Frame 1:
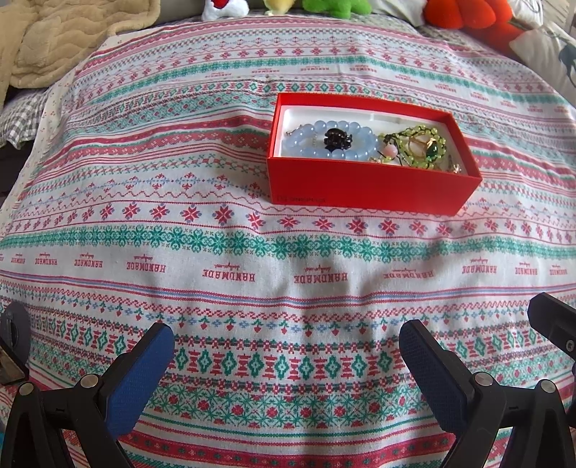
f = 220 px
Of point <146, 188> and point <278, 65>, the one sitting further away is point <278, 65>.
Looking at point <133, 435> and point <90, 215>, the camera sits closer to point <133, 435>.
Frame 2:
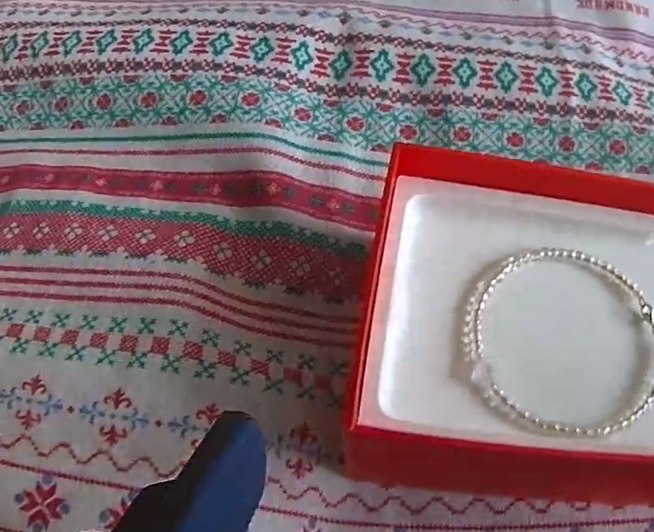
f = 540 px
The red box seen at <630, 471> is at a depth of 15.0 cm.
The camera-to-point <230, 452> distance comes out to 10.2 cm.
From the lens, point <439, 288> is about 19.3 cm away.
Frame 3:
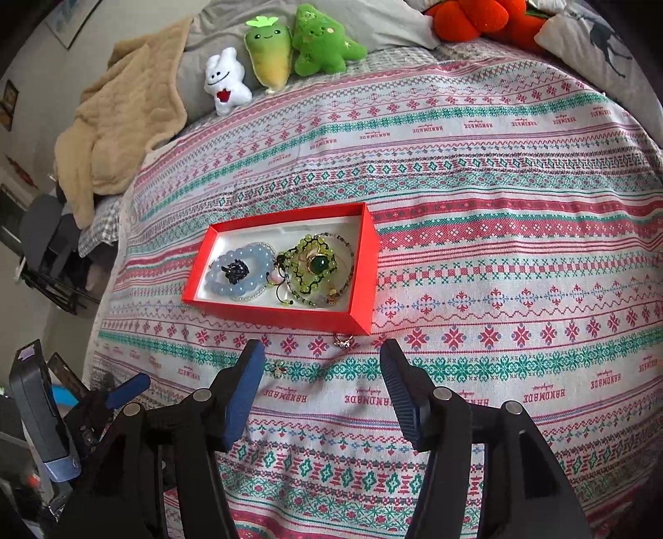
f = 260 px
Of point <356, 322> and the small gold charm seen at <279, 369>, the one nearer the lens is point <356, 322>.
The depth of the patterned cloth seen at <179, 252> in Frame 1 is 19.8 cm.
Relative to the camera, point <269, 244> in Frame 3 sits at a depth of 24.3 cm.
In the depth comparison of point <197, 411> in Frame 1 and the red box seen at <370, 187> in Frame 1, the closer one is point <197, 411> in Frame 1.
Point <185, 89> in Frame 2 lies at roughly 25.5 cm from the camera.
